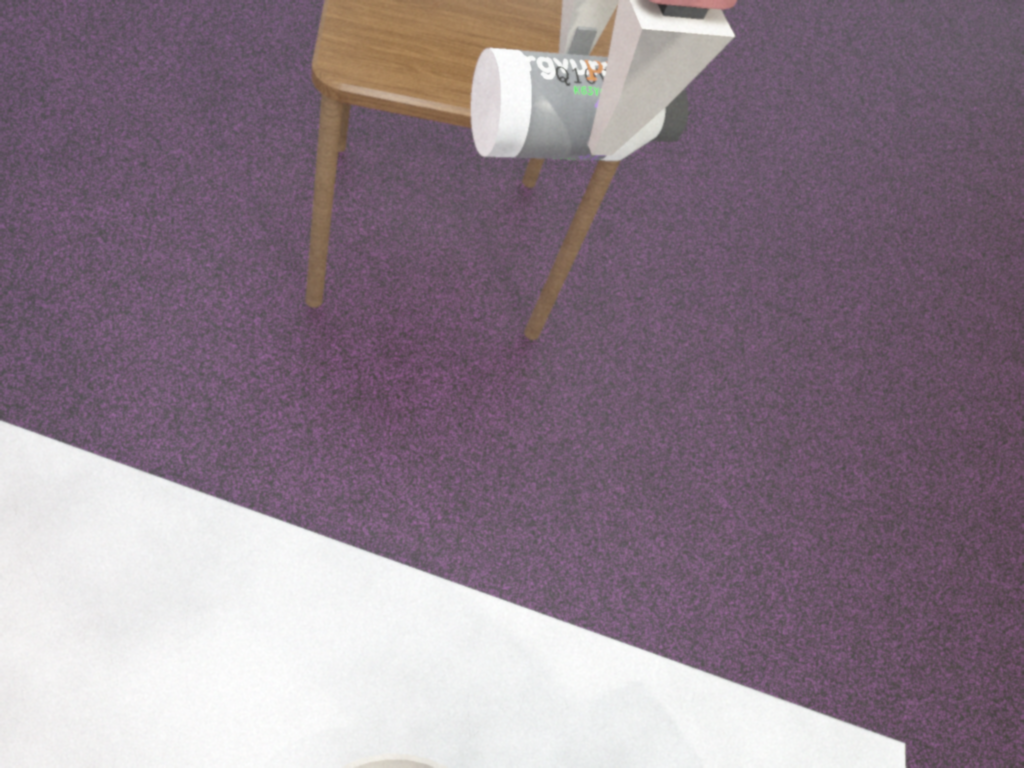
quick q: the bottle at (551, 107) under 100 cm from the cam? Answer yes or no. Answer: Yes
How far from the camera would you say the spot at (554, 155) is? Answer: Approximately 43.8 cm.
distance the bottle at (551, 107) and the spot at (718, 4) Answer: Around 9.7 cm, point to point.
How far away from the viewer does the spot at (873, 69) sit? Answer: About 230.0 cm.
